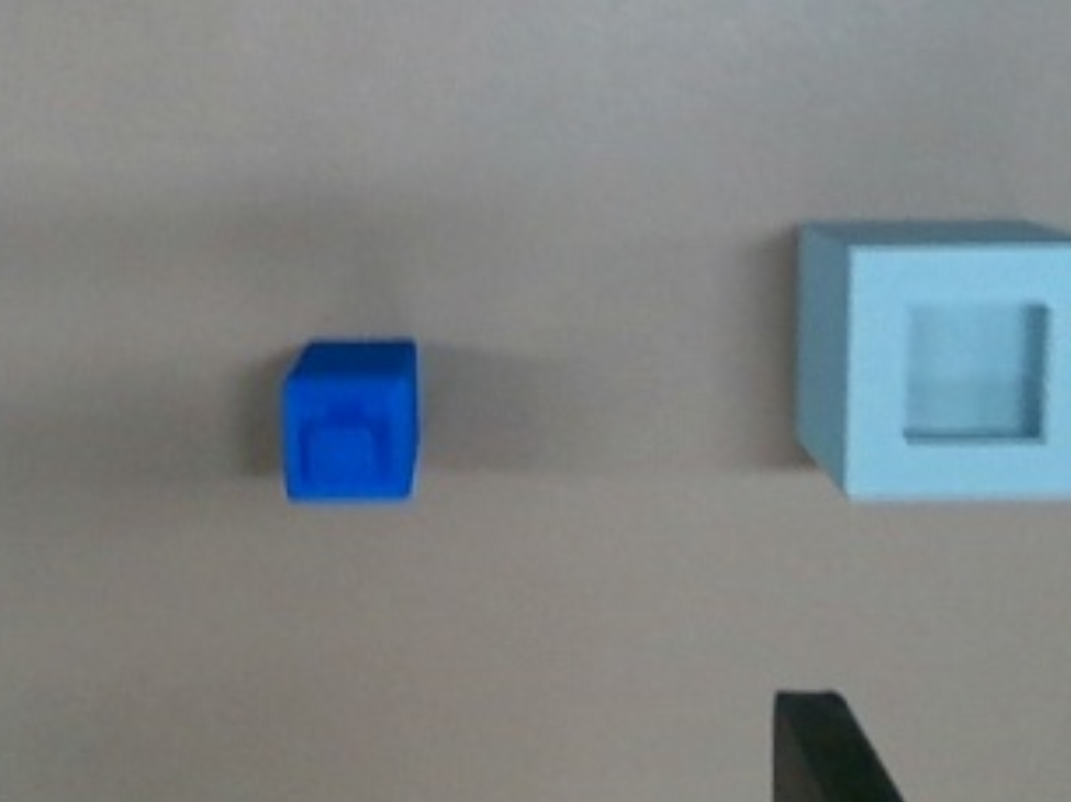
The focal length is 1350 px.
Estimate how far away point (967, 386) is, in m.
0.480
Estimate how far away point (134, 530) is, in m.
0.561
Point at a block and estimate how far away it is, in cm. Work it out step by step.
Pixel: (351, 386)
Endpoints: (285, 422), (418, 422)
Size in the image = 418 − 285 = 133 px
True size ≈ 4.8 cm
Distance from the camera = focal length × true size / size in the image = 1350 × 4.8 / 133 = 48.7 cm
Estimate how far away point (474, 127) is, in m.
0.540
